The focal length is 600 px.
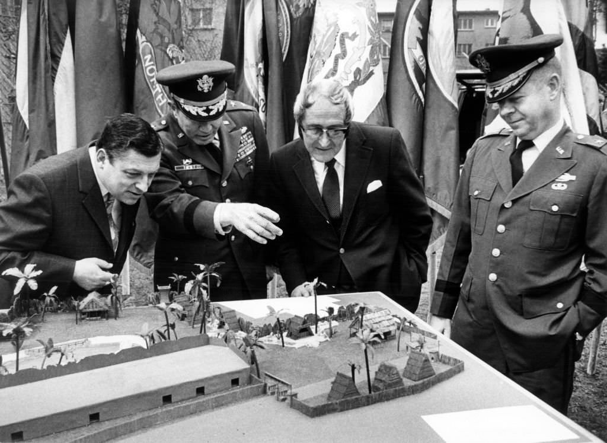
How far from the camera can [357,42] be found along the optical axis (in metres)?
5.24

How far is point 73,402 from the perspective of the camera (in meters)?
2.01

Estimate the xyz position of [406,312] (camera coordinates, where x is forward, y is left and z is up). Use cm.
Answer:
(345, -59, -52)

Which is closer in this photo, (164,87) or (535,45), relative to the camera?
(535,45)

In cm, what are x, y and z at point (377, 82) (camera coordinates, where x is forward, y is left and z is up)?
(531, -65, 123)

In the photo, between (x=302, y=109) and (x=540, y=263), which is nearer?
(x=540, y=263)

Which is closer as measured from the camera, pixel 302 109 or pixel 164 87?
pixel 302 109

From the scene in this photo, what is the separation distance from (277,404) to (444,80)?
3.90m

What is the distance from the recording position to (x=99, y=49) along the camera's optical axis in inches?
198

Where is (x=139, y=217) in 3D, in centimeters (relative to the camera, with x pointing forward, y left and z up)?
(513, 140, 3)

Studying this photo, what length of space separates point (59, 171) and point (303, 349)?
1.79m

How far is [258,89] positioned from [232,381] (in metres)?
3.65

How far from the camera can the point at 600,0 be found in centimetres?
482

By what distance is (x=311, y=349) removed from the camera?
9.21 feet

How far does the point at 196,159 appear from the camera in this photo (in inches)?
156

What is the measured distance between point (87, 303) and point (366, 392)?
1.67m

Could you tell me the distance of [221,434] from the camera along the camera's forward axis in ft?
6.44

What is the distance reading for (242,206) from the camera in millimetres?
3312

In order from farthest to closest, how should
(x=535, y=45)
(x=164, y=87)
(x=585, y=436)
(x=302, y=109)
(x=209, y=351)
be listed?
(x=164, y=87) → (x=302, y=109) → (x=535, y=45) → (x=209, y=351) → (x=585, y=436)

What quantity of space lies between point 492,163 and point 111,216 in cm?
231

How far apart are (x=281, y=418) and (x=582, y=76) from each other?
418 centimetres

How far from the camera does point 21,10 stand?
16.9ft

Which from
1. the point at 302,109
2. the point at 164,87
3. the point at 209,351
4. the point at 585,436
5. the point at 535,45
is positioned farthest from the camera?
the point at 164,87
